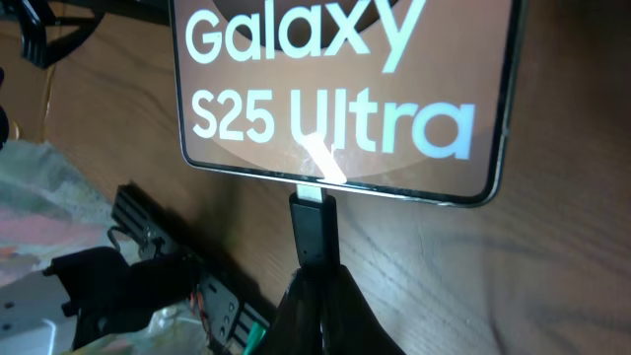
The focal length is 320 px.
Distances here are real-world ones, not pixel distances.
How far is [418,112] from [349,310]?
0.043 meters

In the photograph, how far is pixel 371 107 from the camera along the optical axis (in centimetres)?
6.3

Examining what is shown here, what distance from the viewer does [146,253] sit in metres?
0.450

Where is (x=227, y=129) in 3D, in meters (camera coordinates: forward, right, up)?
(0.080, -0.021, 0.012)

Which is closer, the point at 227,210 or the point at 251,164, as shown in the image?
the point at 251,164

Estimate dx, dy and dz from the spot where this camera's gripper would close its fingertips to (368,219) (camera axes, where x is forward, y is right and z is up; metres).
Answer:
(0.216, 0.054, -0.007)

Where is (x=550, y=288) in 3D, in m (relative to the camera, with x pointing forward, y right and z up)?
(0.236, 0.178, -0.084)

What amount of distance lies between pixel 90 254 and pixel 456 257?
0.347 m

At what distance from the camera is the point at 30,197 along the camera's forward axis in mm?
762

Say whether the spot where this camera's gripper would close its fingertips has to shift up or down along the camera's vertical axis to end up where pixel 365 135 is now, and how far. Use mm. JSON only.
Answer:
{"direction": "up", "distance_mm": 43}

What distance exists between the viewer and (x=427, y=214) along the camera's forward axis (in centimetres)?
28.1

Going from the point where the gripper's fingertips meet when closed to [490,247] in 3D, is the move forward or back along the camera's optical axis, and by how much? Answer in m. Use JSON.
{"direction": "forward", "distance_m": 0.162}

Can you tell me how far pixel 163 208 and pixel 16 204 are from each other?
54.9 cm

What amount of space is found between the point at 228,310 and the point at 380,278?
0.607ft

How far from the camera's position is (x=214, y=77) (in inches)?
3.04

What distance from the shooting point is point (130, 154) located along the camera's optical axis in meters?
0.519

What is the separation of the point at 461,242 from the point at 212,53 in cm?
25.7

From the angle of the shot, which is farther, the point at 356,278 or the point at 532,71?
the point at 356,278

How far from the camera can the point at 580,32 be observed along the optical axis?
225mm

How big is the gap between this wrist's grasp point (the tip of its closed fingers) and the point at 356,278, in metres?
0.238

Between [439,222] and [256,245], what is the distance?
212 millimetres

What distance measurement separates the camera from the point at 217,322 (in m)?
0.381

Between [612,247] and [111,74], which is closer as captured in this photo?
[612,247]

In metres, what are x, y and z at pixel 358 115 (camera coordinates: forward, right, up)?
(0.065, 0.009, 0.012)

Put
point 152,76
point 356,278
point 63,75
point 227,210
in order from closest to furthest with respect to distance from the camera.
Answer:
point 356,278 < point 227,210 < point 152,76 < point 63,75

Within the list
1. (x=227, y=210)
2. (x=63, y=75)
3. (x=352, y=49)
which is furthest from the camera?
(x=63, y=75)

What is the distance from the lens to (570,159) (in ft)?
0.752
